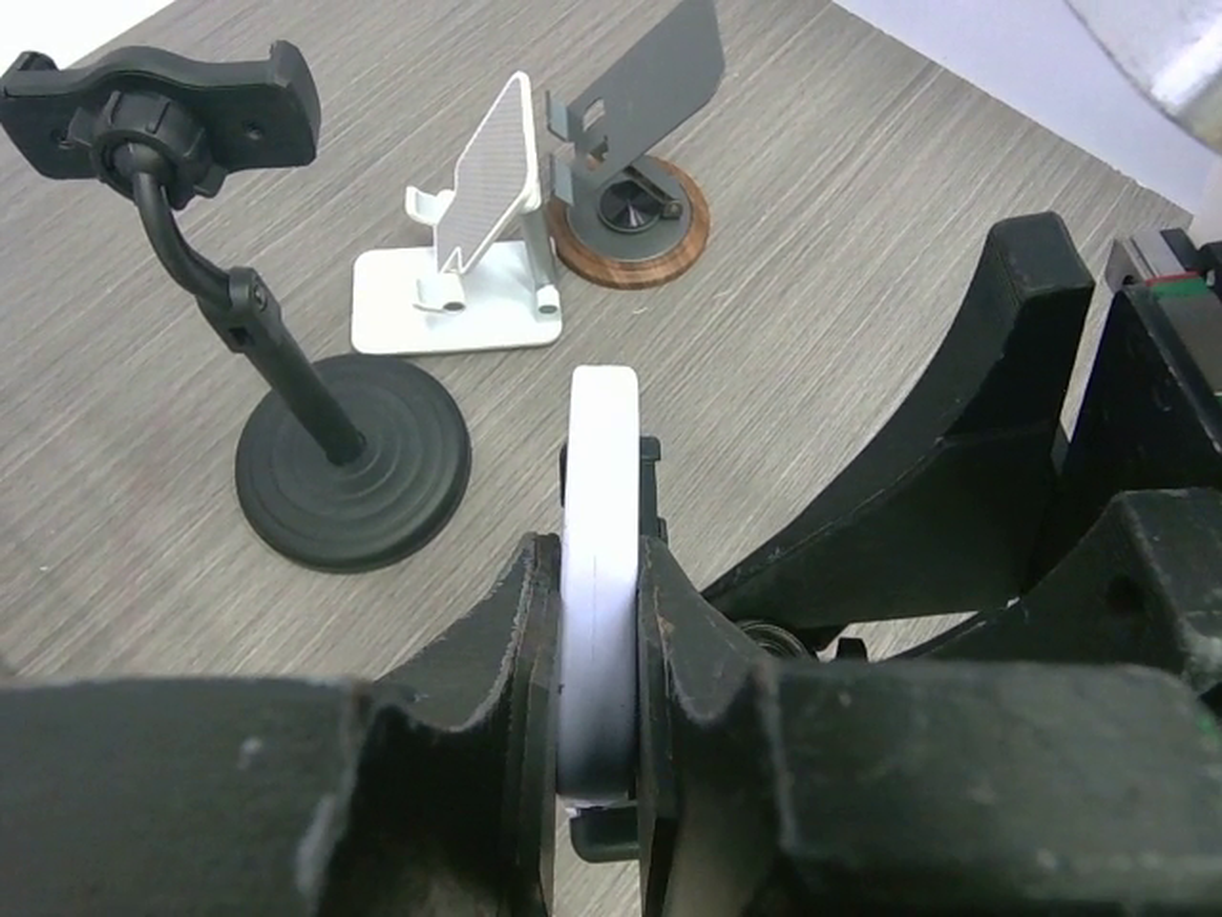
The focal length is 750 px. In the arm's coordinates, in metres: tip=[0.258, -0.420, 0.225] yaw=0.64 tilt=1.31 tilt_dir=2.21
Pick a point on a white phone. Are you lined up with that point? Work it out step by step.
White phone: pixel (602, 459)
Spot straight below the gripper: (595, 554)
Error right in the image ≈ 0.001 m
Error up in the image ≈ 0.008 m
Image right, in the arm's axes = (cos(yaw), sin(yaw)) = (cos(0.64), sin(0.64)) = (0.802, 0.597)
Image up, in the arm's axes = (-sin(yaw), cos(yaw)) = (-0.597, 0.802)
Move = error right × image right + error up × image up = 0.001 × (0.802, 0.597) + 0.008 × (-0.597, 0.802) = (-0.004, 0.007) m
New position = tip + move = (0.258, -0.420) + (-0.004, 0.007) = (0.254, -0.413) m
Distance to move = √((-0.004)² + 0.007²) = 0.008 m
Lined up (within 0.02 m)? 0.008 < 0.02, so yes
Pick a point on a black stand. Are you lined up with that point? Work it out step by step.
Black stand: pixel (354, 459)
Spot straight below the gripper: (595, 554)
Error right in the image ≈ -0.110 m
Error up in the image ≈ 0.103 m
Image right, in the arm's axes = (cos(yaw), sin(yaw)) = (cos(0.64), sin(0.64)) = (0.802, 0.597)
Image up, in the arm's axes = (-sin(yaw), cos(yaw)) = (-0.597, 0.802)
Move = error right × image right + error up × image up = -0.110 × (0.802, 0.597) + 0.103 × (-0.597, 0.802) = (-0.150, 0.017) m
New position = tip + move = (0.258, -0.420) + (-0.150, 0.017) = (0.108, -0.403) m
Distance to move = √((-0.150)² + 0.017²) = 0.151 m
Lined up (within 0.02 m)? 0.151 ≥ 0.02, so no
